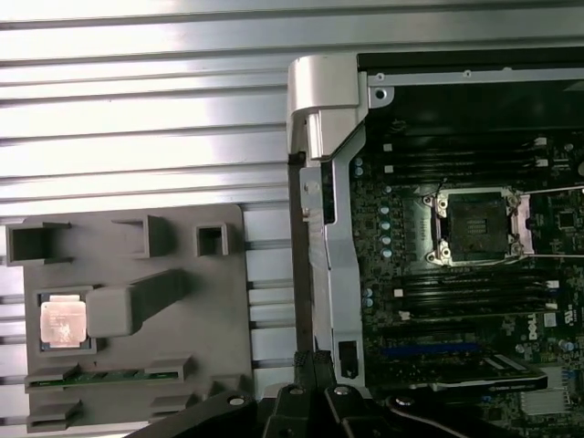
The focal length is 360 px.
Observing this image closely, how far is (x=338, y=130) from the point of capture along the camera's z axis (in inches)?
7.93

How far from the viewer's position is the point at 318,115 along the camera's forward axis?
20.3 cm

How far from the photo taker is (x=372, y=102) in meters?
0.202

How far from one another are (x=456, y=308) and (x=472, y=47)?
0.270m

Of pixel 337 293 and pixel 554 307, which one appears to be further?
pixel 554 307

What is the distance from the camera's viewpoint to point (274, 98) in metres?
0.369

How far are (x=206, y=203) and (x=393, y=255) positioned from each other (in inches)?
7.49

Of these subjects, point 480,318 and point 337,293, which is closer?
point 337,293

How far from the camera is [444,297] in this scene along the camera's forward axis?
346mm

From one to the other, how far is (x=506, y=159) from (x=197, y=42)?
331mm

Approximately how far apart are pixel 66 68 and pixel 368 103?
332 millimetres

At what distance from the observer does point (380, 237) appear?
1.139ft

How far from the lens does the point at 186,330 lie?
0.355 metres

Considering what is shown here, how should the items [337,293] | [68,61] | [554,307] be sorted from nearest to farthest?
[337,293]
[554,307]
[68,61]

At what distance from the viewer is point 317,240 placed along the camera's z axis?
256 mm

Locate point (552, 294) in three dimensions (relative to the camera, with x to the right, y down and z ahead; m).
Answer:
(0.248, 0.067, 0.339)

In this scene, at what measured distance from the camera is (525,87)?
215mm

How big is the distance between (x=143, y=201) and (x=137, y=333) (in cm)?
13.1

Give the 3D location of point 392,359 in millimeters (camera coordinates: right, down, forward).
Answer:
(92, 122, 324)

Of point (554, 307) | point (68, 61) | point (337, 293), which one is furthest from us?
point (68, 61)

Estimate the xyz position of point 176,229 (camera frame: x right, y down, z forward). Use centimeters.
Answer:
(-11.4, 0.5, 36.0)

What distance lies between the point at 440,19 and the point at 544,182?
0.198 metres
